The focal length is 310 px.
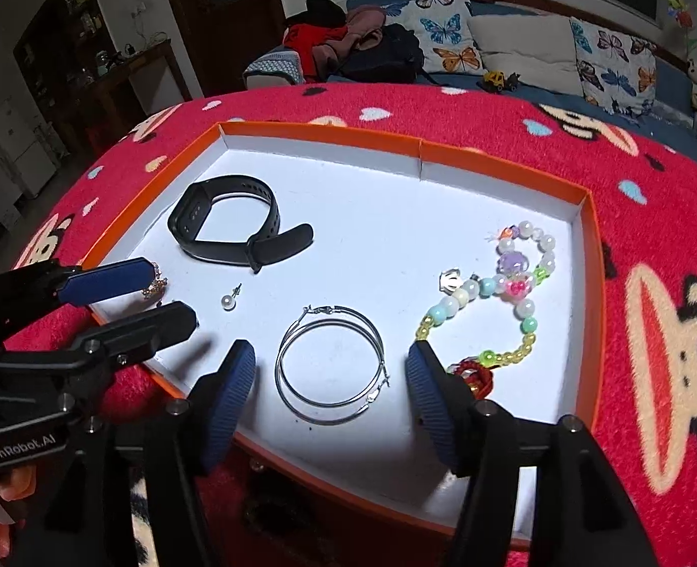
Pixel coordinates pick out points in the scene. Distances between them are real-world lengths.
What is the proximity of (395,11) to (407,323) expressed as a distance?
64.42 inches

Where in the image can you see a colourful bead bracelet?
[510,292]

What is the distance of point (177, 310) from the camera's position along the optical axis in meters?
0.115

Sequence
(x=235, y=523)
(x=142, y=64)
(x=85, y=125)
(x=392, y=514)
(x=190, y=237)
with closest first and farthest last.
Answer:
(x=392, y=514) < (x=235, y=523) < (x=190, y=237) < (x=142, y=64) < (x=85, y=125)

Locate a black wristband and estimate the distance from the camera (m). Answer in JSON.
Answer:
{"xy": [232, 226], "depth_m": 0.198}

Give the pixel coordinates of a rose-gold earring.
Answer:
[155,283]

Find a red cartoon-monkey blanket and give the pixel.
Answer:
(663,251)

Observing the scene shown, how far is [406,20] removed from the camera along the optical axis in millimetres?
1076

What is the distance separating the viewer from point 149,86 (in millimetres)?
1901

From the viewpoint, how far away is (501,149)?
0.217 m

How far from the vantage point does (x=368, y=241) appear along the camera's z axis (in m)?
0.176

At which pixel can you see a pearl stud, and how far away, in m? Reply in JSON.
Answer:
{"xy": [227, 300], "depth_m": 0.164}

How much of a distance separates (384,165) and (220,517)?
0.231 meters

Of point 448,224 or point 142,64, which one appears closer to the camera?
point 448,224

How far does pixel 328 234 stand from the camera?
18.3cm

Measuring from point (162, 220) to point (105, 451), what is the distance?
20.8cm

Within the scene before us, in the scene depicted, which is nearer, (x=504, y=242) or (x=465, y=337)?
(x=465, y=337)

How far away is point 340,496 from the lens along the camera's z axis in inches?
3.31

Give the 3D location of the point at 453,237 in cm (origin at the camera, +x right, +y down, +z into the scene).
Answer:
(6.1, -2.6, 17.0)

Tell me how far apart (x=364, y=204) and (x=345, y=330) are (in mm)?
87

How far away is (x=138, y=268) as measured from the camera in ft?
0.477

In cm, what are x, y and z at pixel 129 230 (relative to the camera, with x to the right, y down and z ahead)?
(-16.9, -3.9, 19.4)

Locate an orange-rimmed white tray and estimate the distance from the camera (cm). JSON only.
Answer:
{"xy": [324, 132], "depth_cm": 20.8}
